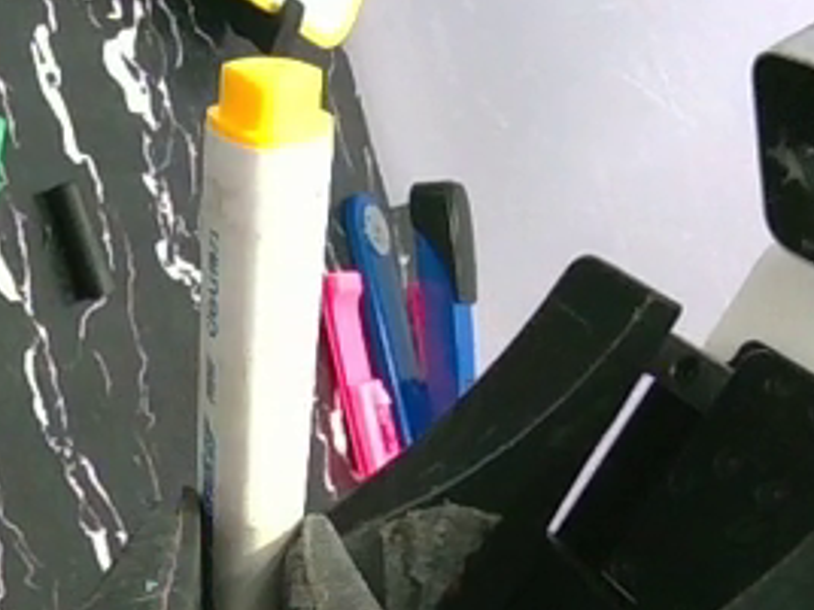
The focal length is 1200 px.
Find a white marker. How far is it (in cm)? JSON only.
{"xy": [268, 128], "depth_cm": 11.6}
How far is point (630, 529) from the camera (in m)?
0.209
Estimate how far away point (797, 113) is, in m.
0.193
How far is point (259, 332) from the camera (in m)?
0.126
